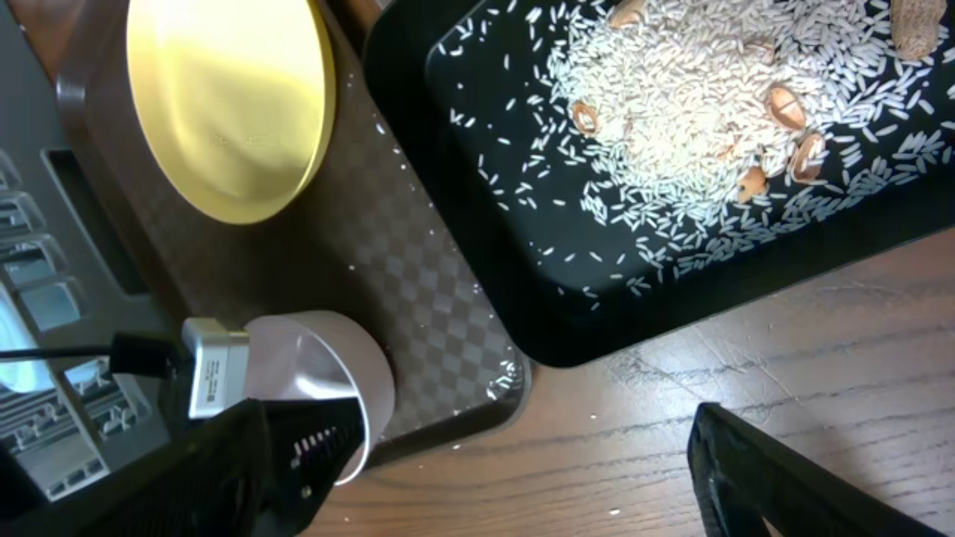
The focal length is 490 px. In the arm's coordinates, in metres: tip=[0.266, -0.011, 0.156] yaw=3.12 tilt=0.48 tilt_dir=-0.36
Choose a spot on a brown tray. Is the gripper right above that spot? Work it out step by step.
Brown tray: at (352, 254)
Going straight down, the gripper lands at: (623, 255)
Error right in the picture ≈ -0.171 m
Error up in the picture ≈ -0.019 m
Picture right, in the arm's axes = (cos(yaw), sin(yaw)) = (cos(3.12), sin(3.12)) = (-1.000, 0.022)
Picture up, in the arm's axes = (-sin(yaw), cos(yaw)) = (-0.022, -1.000)
Move = error right × picture right + error up × picture up = -0.171 × (-1.000, 0.022) + (-0.019) × (-0.022, -1.000) = (0.171, 0.015) m
New position = tip + move = (0.266, -0.011) + (0.171, 0.015) = (0.437, 0.004) m
Distance to move = √(0.171² + 0.015²) = 0.172 m
Lined up (within 0.02 m)? 0.172 ≥ 0.02, so no
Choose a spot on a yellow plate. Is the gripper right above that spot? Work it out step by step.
Yellow plate: at (227, 57)
Going straight down, the gripper lands at: (623, 255)
Error right in the picture ≈ -0.262 m
Error up in the picture ≈ 0.106 m
Picture right, in the arm's axes = (cos(yaw), sin(yaw)) = (cos(3.12), sin(3.12)) = (-1.000, 0.022)
Picture up, in the arm's axes = (-sin(yaw), cos(yaw)) = (-0.022, -1.000)
Move = error right × picture right + error up × picture up = -0.262 × (-1.000, 0.022) + 0.106 × (-0.022, -1.000) = (0.260, -0.112) m
New position = tip + move = (0.266, -0.011) + (0.260, -0.112) = (0.526, -0.123) m
Distance to move = √(0.260² + (-0.112)²) = 0.283 m
Lined up (within 0.02 m)? 0.283 ≥ 0.02, so no
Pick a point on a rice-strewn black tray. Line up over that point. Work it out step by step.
Rice-strewn black tray: at (564, 333)
Going straight down, the gripper lands at: (623, 255)
Error right in the picture ≈ -0.025 m
Error up in the picture ≈ -0.043 m
Picture right, in the arm's axes = (cos(yaw), sin(yaw)) = (cos(3.12), sin(3.12)) = (-1.000, 0.022)
Picture up, in the arm's axes = (-sin(yaw), cos(yaw)) = (-0.022, -1.000)
Move = error right × picture right + error up × picture up = -0.025 × (-1.000, 0.022) + (-0.043) × (-0.022, -1.000) = (0.026, 0.042) m
New position = tip + move = (0.266, -0.011) + (0.026, 0.042) = (0.292, 0.031) m
Distance to move = √(0.026² + 0.042²) = 0.049 m
Already lined up (within 0.02 m)? 0.049 ≥ 0.02, so no
